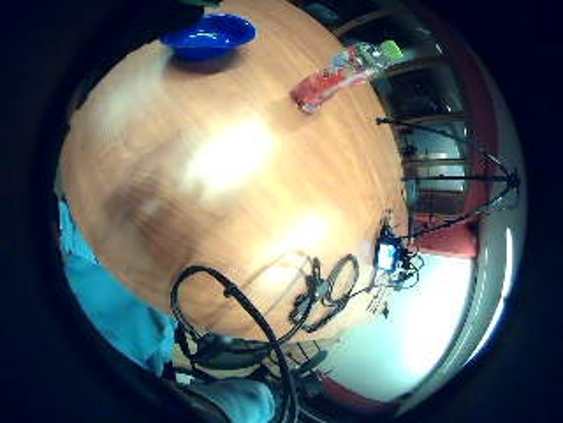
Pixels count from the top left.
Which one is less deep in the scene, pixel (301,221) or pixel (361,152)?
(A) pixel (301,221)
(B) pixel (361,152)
(A) pixel (301,221)
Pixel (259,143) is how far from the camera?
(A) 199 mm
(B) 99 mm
(A) 199 mm
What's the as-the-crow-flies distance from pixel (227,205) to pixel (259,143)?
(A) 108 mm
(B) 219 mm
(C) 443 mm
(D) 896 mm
(A) 108 mm
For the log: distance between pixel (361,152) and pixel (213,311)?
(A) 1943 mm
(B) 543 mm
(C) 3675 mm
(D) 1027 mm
(B) 543 mm
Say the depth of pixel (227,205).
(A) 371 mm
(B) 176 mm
(B) 176 mm
